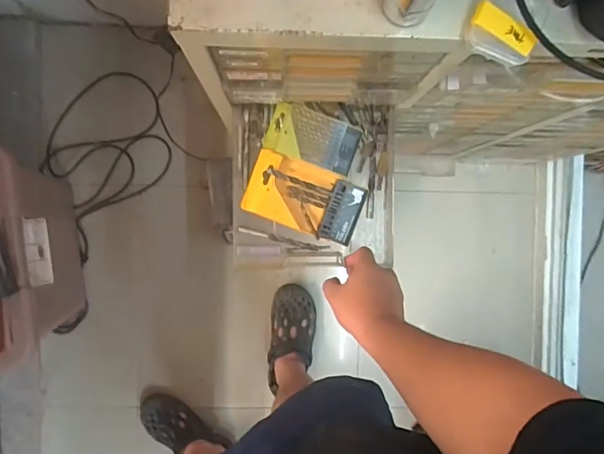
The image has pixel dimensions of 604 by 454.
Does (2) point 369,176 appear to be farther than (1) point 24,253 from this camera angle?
No

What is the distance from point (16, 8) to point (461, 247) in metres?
1.331

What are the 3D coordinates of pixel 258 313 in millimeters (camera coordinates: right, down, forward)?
(-118, 237, 1283)

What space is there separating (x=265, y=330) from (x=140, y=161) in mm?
570

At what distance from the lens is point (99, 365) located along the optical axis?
4.169ft

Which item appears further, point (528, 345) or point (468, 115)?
point (528, 345)

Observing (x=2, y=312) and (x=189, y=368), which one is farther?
(x=189, y=368)

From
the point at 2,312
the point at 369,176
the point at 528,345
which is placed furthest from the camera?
the point at 528,345

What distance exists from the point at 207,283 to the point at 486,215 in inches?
31.75

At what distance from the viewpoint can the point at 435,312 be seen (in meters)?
1.390

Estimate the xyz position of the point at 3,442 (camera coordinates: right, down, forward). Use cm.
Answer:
(-76.5, 55.3, 120.4)

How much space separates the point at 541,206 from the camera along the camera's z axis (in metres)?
1.272

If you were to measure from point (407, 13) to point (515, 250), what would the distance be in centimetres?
107.9

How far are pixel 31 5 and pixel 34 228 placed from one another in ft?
1.941

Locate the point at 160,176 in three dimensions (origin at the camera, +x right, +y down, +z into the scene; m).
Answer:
(-0.384, -0.137, 1.270)

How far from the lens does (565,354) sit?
49.26 inches

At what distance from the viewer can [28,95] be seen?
123.2 centimetres

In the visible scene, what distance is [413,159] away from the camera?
46.33 inches

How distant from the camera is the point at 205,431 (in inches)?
46.35

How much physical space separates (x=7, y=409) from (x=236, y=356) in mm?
599

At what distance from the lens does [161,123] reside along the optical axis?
1265mm

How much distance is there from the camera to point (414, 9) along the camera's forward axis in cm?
38.7

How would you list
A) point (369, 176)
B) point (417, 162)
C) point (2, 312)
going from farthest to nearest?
point (417, 162)
point (2, 312)
point (369, 176)
